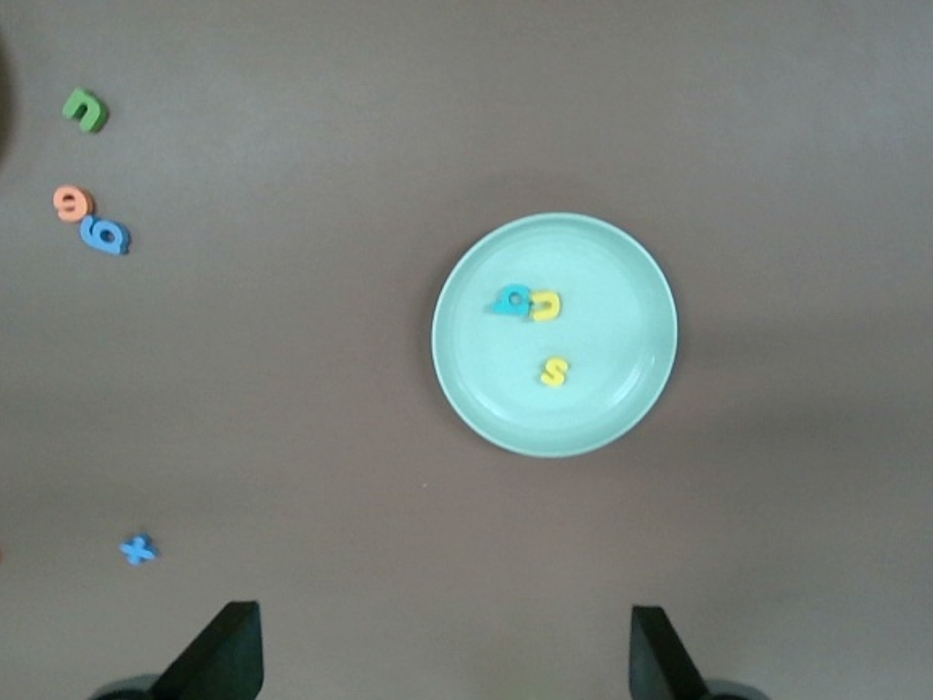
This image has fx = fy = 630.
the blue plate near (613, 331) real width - 19.7 cm
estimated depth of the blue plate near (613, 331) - 52.3 cm
